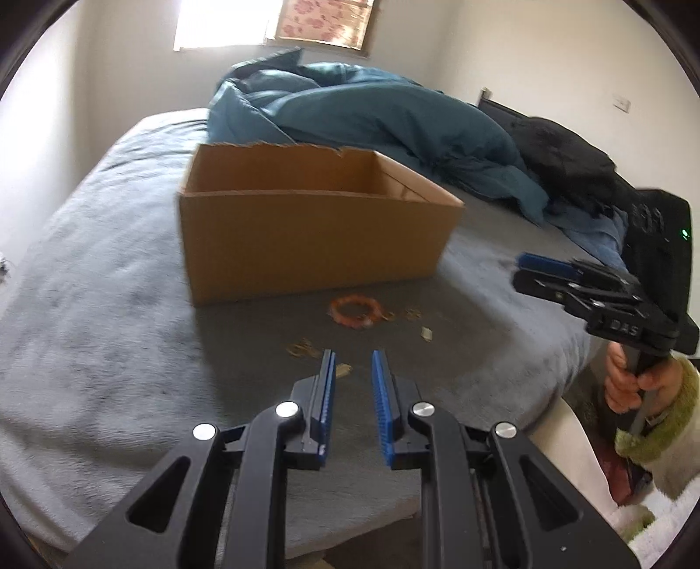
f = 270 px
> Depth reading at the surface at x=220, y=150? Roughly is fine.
Approx. 31 centimeters.
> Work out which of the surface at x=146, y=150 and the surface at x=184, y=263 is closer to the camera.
The surface at x=184, y=263.
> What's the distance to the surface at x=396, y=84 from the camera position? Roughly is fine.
Approx. 52 centimeters.
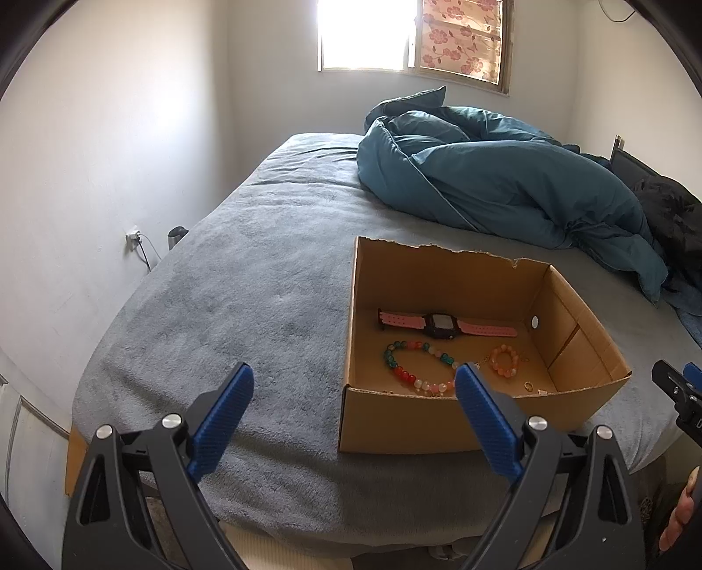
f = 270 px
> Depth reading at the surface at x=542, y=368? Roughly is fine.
Approx. 31 centimeters.
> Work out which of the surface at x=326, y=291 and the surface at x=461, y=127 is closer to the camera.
The surface at x=326, y=291.
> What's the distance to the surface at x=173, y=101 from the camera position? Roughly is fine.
Approx. 95 centimeters.
